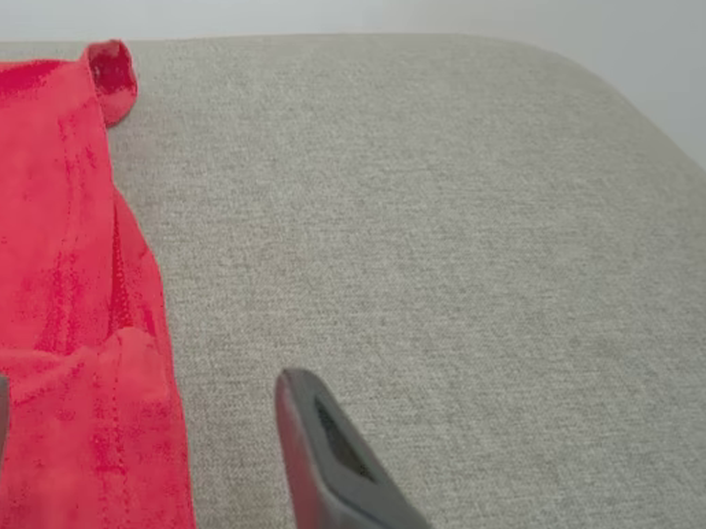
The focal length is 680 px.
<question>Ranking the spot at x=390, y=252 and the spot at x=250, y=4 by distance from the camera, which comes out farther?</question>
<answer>the spot at x=250, y=4</answer>
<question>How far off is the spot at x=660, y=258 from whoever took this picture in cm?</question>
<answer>approximately 28.9 cm</answer>
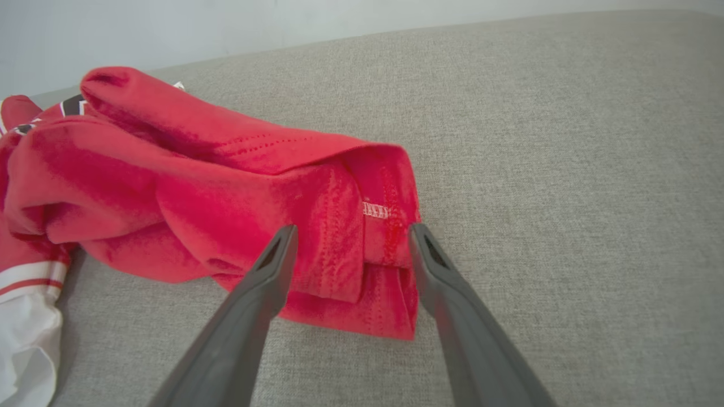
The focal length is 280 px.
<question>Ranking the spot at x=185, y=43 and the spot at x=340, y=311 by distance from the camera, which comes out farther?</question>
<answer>the spot at x=185, y=43</answer>
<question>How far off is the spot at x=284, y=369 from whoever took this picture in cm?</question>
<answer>approximately 13.0 cm</answer>
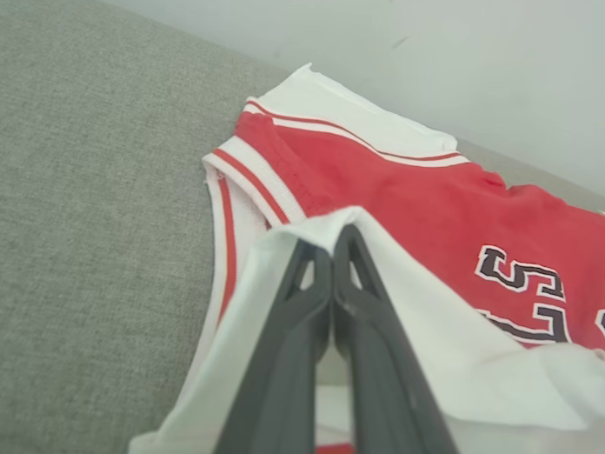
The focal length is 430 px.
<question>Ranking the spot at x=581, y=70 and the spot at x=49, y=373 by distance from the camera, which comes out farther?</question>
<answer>the spot at x=581, y=70</answer>
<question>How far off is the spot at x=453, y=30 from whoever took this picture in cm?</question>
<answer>approximately 43.3 cm</answer>
